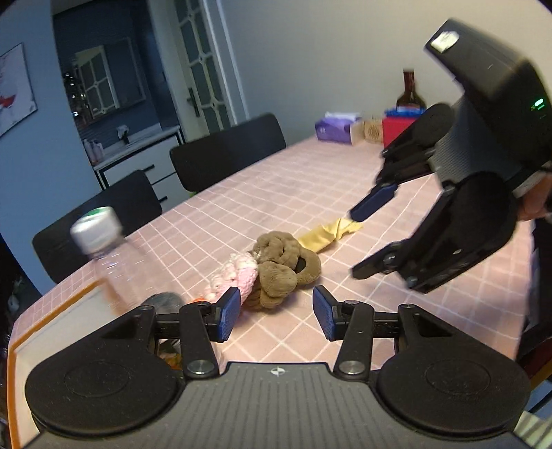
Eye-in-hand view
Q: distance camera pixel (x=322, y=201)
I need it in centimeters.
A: 53.4 centimeters
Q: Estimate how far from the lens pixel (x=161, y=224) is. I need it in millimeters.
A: 597 millimeters
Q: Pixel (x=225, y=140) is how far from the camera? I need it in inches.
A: 31.1 inches
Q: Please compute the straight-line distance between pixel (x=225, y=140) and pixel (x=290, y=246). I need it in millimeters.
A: 574 millimeters
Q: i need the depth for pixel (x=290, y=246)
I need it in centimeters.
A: 34.7 centimeters
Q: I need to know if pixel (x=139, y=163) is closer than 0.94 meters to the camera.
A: no
